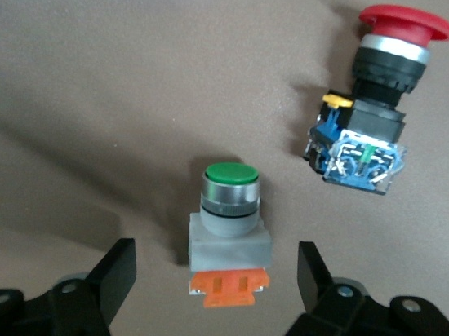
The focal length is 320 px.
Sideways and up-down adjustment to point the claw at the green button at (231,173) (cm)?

right by 0.8 / up by 5.1

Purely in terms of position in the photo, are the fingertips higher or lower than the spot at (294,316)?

higher

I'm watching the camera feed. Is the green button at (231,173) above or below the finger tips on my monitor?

above

